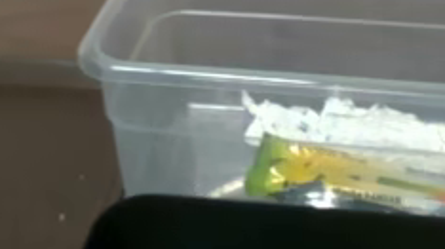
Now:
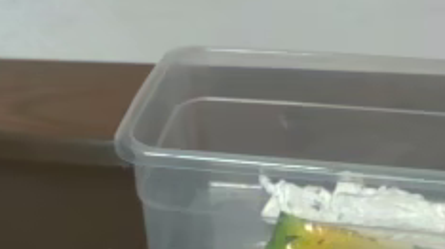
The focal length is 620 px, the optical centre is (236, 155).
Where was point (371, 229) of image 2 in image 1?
[361, 150]
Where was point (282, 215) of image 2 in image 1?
[266, 136]
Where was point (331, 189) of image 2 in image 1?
[319, 109]
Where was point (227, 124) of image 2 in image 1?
[206, 41]
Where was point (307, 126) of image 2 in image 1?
[292, 42]
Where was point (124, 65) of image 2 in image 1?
out of view
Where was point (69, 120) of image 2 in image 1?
[38, 41]
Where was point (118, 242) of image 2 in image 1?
[92, 169]
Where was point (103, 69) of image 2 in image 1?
out of view
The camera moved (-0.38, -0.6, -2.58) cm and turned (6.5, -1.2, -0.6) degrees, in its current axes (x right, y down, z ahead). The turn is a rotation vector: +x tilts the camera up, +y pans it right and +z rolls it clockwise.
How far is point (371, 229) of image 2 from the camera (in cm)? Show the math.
In image 1: (361, 150)
Lens distortion: small
Corrected for the turn = (361, 150) rotated by (-6.5, 1.2, 0.6) degrees = (375, 222)
Shift in y = 222 - 229 = -7 px, too small to triangulate
Depth by eye: about 29.2 cm
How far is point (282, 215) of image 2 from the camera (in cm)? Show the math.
In image 1: (266, 136)
Lens distortion: small
Corrected for the turn = (266, 136) rotated by (-6.5, 1.2, 0.6) degrees = (279, 207)
Shift in y = 207 - 215 = -8 px, too small to triangulate
Depth by eye: about 28.9 cm
